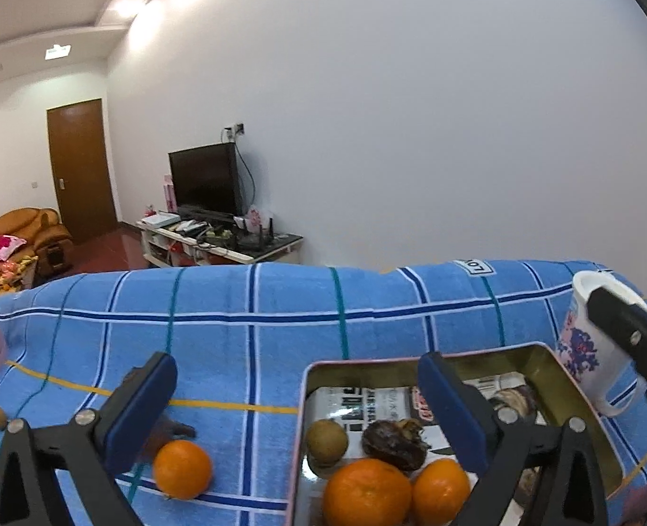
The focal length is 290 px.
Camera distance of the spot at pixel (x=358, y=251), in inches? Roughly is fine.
55

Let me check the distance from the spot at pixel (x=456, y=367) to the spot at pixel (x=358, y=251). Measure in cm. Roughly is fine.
123

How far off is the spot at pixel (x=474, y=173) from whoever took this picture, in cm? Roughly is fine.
97

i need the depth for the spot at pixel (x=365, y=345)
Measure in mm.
233

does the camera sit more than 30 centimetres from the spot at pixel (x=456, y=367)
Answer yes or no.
no

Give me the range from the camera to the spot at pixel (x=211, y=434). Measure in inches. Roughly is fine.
7

